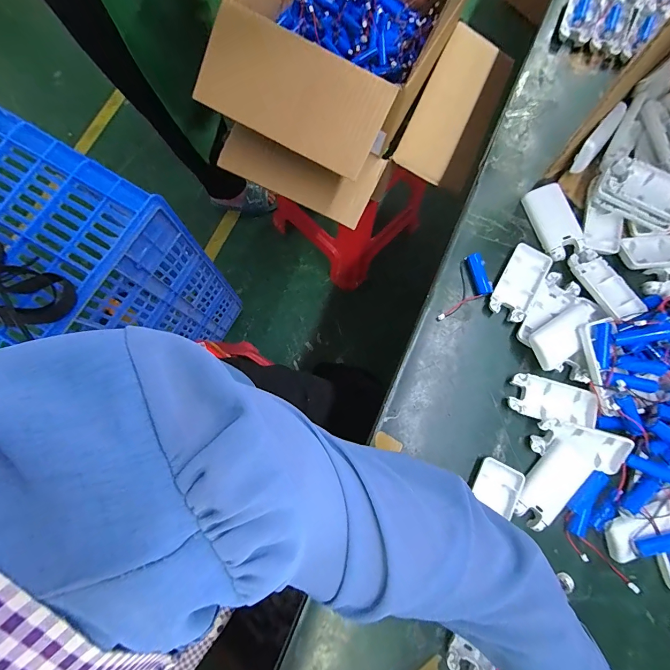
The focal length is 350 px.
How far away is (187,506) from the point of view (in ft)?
0.389

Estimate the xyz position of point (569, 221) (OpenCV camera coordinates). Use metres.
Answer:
(0.278, -0.134, 0.412)

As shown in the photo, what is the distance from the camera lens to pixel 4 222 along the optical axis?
1.738ft

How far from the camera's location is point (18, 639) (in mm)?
111

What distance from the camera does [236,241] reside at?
1.196 metres

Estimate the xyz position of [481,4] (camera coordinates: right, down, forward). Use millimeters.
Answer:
(557, -1253, 1319)

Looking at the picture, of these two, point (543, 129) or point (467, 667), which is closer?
point (467, 667)

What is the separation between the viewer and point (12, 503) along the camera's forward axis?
0.109 m

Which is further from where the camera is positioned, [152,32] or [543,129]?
[152,32]

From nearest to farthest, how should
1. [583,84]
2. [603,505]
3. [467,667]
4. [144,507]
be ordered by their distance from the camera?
[144,507] → [467,667] → [603,505] → [583,84]

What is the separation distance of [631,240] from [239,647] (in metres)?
0.909

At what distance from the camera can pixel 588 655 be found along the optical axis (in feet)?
0.660

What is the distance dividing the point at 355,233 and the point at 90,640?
3.220ft

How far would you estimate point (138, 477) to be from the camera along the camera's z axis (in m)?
0.115

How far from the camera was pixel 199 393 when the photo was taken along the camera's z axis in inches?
5.17

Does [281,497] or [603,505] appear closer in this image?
[281,497]

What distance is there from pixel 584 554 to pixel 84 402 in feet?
1.542

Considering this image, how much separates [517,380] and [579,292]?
13.2 cm

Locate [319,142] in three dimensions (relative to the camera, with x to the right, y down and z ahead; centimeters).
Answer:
(-2.2, -28.4, 51.2)

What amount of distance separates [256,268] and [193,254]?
1.554ft

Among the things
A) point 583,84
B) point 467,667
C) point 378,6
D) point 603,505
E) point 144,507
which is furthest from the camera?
point 378,6

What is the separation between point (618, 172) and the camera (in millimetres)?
389

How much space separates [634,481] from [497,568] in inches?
11.12
